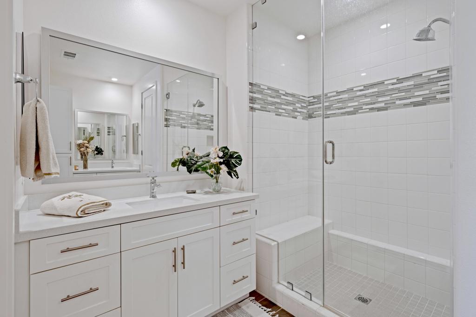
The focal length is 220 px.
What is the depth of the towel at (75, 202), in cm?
142.1
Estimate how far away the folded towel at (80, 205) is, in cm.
142.1
